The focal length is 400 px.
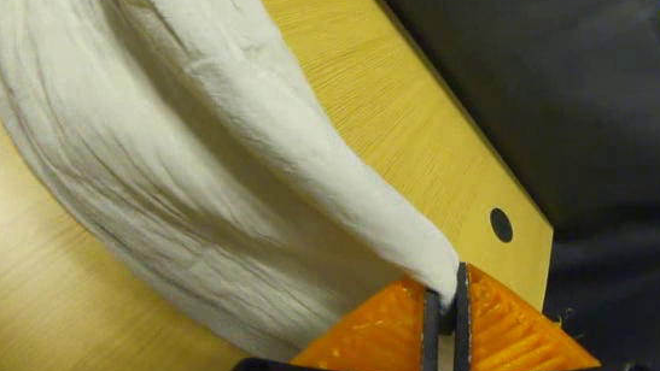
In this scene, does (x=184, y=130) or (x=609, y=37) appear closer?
(x=184, y=130)

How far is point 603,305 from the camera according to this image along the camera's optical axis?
636 millimetres

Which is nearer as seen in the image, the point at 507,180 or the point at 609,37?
the point at 609,37

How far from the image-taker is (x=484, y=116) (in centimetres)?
56.0

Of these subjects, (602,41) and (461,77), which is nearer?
(602,41)

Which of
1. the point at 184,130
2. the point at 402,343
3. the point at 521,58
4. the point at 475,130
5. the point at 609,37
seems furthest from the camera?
the point at 475,130

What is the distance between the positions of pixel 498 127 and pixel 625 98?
0.671 ft

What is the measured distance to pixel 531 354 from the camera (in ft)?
0.26

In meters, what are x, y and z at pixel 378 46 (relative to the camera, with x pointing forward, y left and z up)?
(0.489, -0.060, 0.211)

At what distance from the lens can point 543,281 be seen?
1.765ft

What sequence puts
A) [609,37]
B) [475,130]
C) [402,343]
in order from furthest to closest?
[475,130], [609,37], [402,343]

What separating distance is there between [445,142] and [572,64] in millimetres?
216

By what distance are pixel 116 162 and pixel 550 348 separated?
16.7cm

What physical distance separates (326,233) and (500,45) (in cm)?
45.3

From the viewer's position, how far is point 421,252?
12.4 centimetres

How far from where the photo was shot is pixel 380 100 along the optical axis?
0.45 meters

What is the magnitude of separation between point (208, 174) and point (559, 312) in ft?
2.66

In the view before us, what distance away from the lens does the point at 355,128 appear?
0.40 m

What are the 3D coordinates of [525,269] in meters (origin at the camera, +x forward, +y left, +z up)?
(0.515, -0.275, -0.153)

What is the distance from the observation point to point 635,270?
60.3 cm

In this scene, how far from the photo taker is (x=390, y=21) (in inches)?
20.98

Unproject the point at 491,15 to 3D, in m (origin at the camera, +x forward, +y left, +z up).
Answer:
(0.440, -0.210, 0.258)

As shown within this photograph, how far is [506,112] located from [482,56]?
4.22 inches
